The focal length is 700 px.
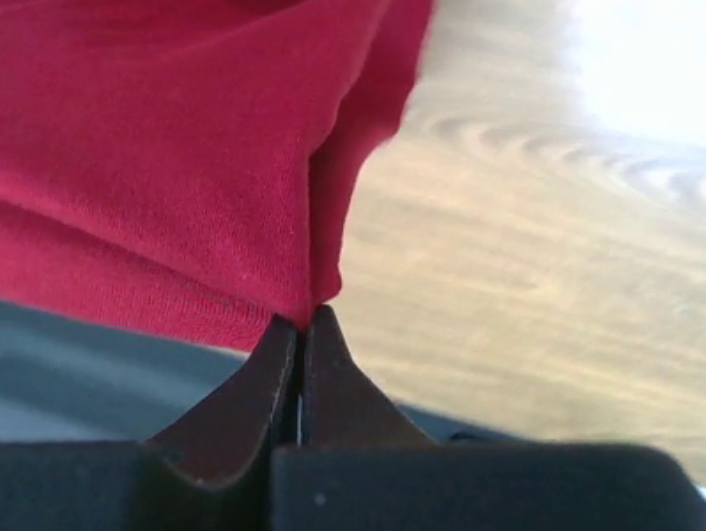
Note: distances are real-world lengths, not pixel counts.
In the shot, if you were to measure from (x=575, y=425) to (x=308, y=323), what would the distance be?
13.02 inches

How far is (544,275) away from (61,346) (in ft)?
1.079

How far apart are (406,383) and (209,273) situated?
0.941 feet

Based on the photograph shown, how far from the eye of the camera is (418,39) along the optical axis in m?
0.297

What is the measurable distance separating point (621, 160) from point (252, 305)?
222 mm

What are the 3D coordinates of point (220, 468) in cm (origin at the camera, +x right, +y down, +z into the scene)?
(-1.3, 2.0, 6.9)

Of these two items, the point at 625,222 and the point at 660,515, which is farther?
the point at 625,222

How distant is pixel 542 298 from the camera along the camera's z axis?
1.217 feet

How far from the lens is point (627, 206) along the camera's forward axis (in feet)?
1.081

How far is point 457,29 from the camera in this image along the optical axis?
296 millimetres

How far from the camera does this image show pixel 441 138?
0.328 metres

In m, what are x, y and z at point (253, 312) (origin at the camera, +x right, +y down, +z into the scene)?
(-0.022, 0.010, 0.158)

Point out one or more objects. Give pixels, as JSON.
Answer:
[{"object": "red cloth", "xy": [99, 85]}]

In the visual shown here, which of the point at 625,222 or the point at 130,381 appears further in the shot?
the point at 130,381

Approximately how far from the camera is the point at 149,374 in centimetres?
48.0

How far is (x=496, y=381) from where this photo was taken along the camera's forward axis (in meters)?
0.413

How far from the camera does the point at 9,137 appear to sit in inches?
6.94

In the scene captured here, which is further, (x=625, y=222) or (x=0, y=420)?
(x=0, y=420)
